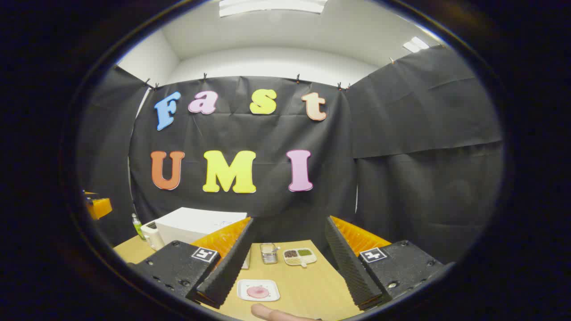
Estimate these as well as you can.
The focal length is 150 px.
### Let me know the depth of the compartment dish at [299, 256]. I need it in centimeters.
~61.1 centimetres

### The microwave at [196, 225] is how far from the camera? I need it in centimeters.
~50.9 centimetres

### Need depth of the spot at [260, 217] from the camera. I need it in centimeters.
~87.1 centimetres

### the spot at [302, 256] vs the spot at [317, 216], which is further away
The spot at [317, 216]

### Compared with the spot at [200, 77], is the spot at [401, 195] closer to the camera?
Yes

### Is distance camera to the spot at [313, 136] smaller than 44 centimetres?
No

